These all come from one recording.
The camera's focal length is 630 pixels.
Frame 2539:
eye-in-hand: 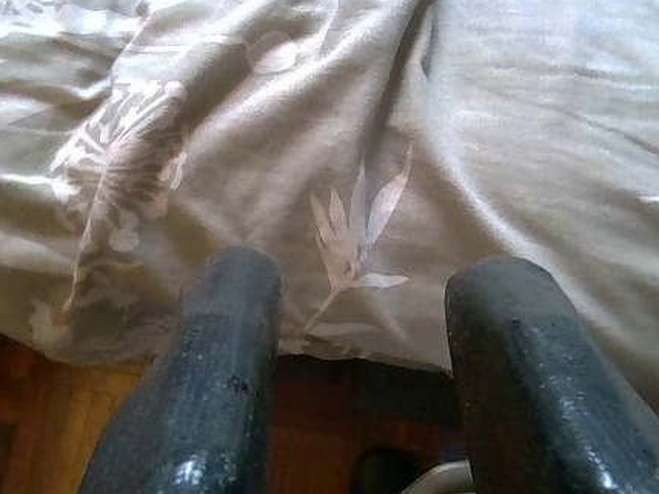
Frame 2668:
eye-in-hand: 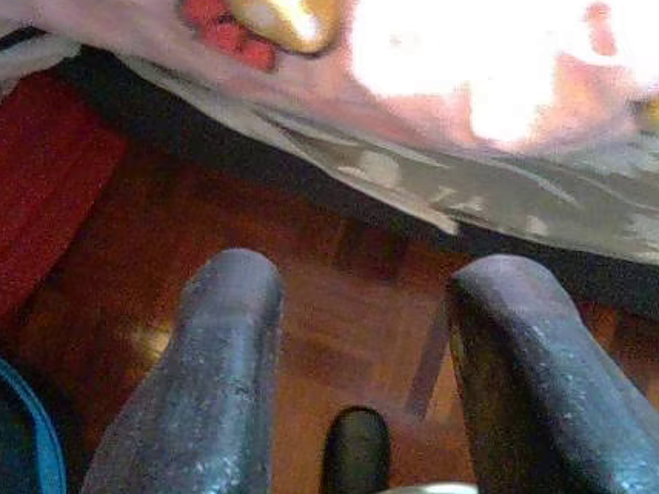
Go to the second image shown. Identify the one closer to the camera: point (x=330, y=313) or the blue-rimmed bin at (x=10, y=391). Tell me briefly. The blue-rimmed bin at (x=10, y=391).
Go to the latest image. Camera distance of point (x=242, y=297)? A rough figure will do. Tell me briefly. 8 centimetres or so.
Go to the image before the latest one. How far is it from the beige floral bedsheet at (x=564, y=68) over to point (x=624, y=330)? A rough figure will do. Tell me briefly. About 11 centimetres, straight-line.
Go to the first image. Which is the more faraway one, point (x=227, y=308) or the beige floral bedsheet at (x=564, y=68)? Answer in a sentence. The beige floral bedsheet at (x=564, y=68) is the more distant one.
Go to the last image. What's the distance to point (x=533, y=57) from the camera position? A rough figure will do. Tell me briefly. Approximately 29 centimetres.
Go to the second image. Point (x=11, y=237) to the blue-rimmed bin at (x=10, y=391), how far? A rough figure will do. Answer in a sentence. I'd say 15 centimetres.
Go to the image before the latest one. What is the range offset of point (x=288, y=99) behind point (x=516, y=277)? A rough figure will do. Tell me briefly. Approximately 17 centimetres.
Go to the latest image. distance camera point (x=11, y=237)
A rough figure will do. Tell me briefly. Roughly 59 centimetres from the viewpoint.
